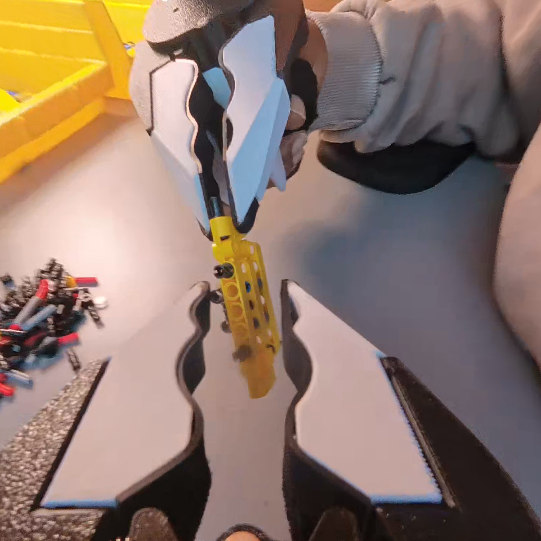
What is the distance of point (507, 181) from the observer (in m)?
0.37

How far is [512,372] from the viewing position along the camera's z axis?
219 millimetres

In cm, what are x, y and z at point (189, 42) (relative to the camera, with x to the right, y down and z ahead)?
(-4.1, -11.0, 19.8)

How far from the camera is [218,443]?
0.18m

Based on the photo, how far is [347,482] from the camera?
6.1cm

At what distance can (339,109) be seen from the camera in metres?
0.30

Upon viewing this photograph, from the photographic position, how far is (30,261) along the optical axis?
27.9 cm

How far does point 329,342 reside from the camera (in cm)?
10.1

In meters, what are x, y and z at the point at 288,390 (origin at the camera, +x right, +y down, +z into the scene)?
(0.010, 0.072, 0.206)

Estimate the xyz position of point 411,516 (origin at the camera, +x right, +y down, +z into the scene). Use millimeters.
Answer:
(24, 42, 56)

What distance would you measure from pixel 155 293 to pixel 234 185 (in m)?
0.14

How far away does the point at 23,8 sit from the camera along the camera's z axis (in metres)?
0.43

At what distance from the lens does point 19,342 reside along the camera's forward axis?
21.7cm
